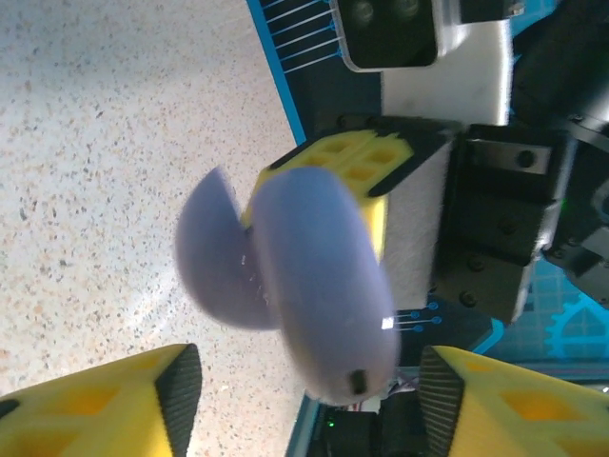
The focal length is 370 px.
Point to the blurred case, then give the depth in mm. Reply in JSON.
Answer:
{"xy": [319, 286], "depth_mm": 76}

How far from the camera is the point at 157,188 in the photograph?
10.92 inches

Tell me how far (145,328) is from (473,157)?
0.22 m

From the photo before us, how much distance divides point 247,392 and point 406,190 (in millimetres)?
295

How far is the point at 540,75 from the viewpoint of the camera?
0.564ft

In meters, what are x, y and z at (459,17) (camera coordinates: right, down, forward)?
(0.052, -0.070, 0.122)

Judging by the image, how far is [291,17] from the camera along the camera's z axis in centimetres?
53.0

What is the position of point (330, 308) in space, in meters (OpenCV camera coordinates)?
(0.005, 0.017, 0.076)

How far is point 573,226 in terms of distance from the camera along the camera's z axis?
192 mm

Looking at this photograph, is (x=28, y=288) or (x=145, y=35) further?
(x=145, y=35)

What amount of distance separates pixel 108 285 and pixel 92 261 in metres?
0.02

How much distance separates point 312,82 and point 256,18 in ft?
0.39

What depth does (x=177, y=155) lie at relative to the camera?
305 mm

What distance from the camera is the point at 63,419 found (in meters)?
0.06

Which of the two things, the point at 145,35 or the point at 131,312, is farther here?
the point at 145,35

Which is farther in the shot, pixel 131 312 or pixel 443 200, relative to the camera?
pixel 131 312

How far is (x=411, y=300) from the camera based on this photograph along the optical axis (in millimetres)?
125

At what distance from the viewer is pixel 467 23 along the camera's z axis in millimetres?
123
